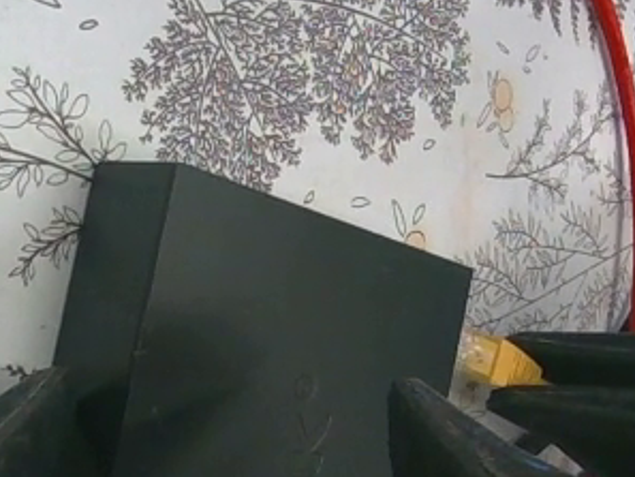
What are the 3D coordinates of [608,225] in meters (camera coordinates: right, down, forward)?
(0.110, -0.004, 0.332)

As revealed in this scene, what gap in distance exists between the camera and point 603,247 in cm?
33.2

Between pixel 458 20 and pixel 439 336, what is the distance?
0.095 m

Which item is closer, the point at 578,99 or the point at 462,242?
the point at 462,242

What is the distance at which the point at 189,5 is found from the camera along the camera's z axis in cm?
17.4

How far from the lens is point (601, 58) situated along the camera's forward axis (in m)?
0.315

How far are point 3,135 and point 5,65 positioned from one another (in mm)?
12

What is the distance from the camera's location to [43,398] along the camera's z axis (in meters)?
0.125

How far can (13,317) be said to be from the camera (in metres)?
0.149

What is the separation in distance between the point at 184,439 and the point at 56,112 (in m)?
0.064

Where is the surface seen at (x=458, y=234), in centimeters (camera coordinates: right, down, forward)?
(4.2, -0.1, 25.6)

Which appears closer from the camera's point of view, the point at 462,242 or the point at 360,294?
the point at 360,294

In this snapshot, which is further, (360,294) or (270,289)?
(360,294)

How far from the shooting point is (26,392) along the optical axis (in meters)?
0.125

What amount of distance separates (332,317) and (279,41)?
0.065 metres

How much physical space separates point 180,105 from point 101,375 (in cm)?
6.1

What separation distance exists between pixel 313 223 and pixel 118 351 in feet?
0.158

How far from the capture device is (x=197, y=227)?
0.146 metres

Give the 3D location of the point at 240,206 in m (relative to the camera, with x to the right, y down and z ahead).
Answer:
(-0.014, -0.006, 0.153)

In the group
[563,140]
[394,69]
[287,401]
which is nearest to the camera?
[287,401]

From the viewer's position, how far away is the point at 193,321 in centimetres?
14.6

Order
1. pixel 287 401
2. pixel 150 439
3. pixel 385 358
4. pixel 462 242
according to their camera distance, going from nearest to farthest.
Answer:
pixel 150 439, pixel 287 401, pixel 385 358, pixel 462 242

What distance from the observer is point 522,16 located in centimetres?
27.1
